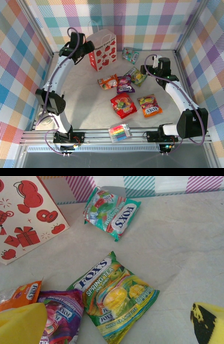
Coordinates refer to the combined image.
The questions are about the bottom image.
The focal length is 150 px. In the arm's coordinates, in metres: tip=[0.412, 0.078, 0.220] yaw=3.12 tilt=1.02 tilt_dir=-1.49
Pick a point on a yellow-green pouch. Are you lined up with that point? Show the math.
Yellow-green pouch: at (116, 300)
Going straight down, the gripper lands at: (136, 332)
Error right in the image ≈ -0.033 m
Error up in the image ≈ 0.052 m
Image right, in the arm's axes = (cos(yaw), sin(yaw)) = (cos(3.12), sin(3.12)) = (-1.000, 0.022)
Image up, in the arm's axes = (-sin(yaw), cos(yaw)) = (-0.022, -1.000)
Move = error right * image right + error up * image up = -0.033 * (-1.000, 0.022) + 0.052 * (-0.022, -1.000) = (0.032, -0.053) m
Goal = tip + move = (0.412, 0.078) + (0.032, -0.053) = (0.444, 0.025) m
Distance to move = sqrt(0.032^2 + (-0.053)^2) = 0.062 m
Lined up (within 0.02 m)? 0.062 >= 0.02, so no
